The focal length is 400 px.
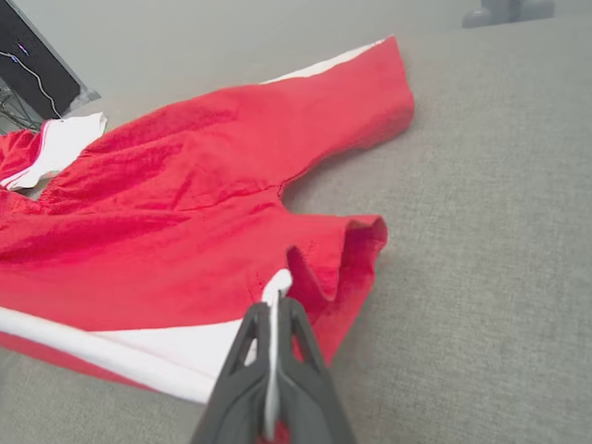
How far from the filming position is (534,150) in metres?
0.23

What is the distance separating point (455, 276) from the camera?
20.1cm

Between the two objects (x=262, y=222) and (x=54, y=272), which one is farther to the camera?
(x=54, y=272)

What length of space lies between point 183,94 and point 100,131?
11.5cm

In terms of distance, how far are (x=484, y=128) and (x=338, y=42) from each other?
0.50m

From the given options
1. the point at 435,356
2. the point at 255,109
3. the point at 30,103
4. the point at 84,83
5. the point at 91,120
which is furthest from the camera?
the point at 30,103

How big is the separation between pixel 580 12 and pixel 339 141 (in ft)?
1.58

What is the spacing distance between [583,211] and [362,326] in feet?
0.40

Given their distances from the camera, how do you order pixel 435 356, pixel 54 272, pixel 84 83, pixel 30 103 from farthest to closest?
1. pixel 30 103
2. pixel 84 83
3. pixel 54 272
4. pixel 435 356

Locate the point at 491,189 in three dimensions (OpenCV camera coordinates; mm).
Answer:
(106, -18, 227)

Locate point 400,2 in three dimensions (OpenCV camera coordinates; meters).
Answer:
(0.150, -0.318, 0.606)

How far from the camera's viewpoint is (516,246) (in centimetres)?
20.1

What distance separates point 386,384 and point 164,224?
6.92 inches

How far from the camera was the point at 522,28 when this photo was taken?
33.2cm

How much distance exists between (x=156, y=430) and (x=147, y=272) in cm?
9.1

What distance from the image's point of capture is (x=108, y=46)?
2.935 ft

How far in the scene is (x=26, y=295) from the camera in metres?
0.24

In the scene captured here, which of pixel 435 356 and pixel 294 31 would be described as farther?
pixel 294 31

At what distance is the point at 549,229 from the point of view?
201 mm

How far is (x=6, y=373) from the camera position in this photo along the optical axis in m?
0.29

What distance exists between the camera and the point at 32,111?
1.66 m

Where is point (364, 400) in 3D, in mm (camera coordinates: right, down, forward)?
(31, 81, 180)

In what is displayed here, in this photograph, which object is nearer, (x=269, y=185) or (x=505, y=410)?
(x=505, y=410)
